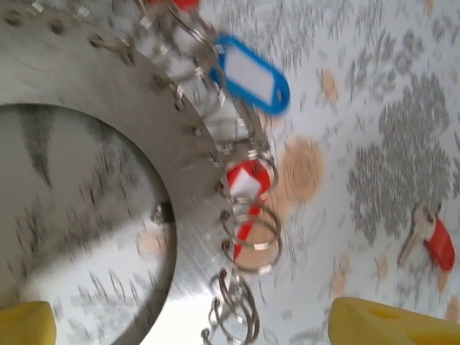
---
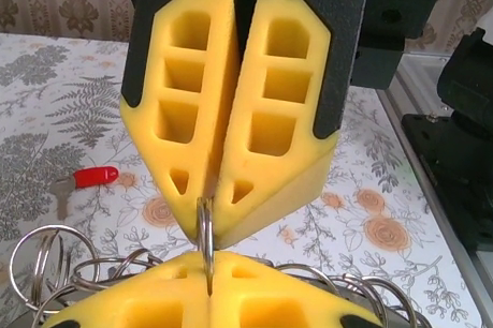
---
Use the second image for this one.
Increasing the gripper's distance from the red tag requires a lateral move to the right.
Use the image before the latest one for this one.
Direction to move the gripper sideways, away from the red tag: left.
